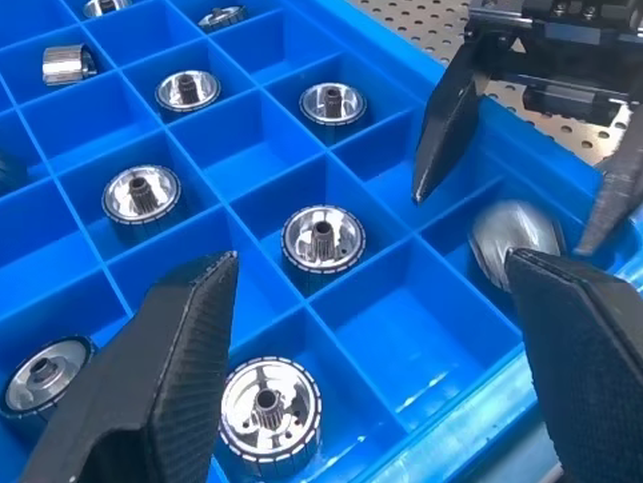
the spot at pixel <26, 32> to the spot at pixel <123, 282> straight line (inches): 8.5
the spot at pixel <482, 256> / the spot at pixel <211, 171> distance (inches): 5.5
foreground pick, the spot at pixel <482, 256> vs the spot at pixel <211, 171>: spot at pixel <482, 256>
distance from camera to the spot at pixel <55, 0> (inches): 12.3
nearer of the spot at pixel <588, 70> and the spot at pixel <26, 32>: spot at pixel <588, 70>
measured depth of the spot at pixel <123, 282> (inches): 8.0
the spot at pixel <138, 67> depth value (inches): 10.7
